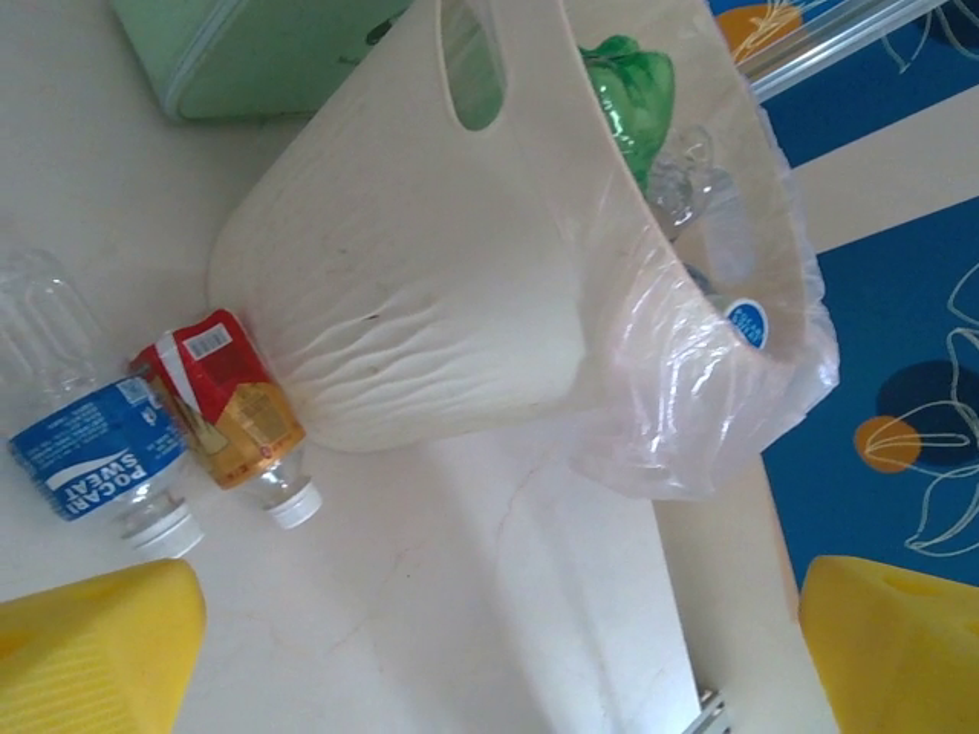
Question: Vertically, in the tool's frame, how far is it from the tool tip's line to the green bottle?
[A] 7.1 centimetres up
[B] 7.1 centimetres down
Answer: A

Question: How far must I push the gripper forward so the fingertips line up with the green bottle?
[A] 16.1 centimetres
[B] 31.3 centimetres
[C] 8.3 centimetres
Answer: A

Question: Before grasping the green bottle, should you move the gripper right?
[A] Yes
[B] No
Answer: A

